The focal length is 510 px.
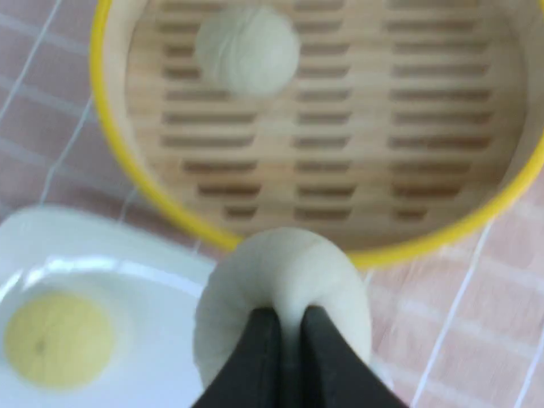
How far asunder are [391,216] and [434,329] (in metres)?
0.068

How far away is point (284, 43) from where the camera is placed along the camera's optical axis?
0.917 ft

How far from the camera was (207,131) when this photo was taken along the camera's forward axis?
0.279 m

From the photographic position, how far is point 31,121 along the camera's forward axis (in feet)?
1.026

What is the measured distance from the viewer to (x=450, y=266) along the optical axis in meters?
0.281

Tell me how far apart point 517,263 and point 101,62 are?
9.40 inches

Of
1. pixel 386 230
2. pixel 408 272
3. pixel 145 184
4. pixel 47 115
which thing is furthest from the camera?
pixel 47 115

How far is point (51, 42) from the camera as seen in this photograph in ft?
1.043

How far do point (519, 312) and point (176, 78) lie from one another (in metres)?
0.224

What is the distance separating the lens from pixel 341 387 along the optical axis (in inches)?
3.16

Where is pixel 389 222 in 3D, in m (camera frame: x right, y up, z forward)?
(0.060, -0.009, 0.264)

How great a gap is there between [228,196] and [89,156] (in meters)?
0.094

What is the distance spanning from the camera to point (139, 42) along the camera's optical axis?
0.922 ft

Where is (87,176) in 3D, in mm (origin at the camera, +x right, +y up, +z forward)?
(-110, 16, 305)

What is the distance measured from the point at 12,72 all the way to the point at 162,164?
0.124m

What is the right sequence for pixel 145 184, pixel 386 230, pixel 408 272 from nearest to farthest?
pixel 145 184, pixel 386 230, pixel 408 272

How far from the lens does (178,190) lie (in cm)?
27.4

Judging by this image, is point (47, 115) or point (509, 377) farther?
point (47, 115)

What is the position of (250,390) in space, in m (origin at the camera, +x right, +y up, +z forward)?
(-0.003, -0.029, 0.080)

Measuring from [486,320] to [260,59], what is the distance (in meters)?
0.185

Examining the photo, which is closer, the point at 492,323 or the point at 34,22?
the point at 492,323

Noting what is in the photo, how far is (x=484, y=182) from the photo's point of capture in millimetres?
262

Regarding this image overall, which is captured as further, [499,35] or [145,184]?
[499,35]
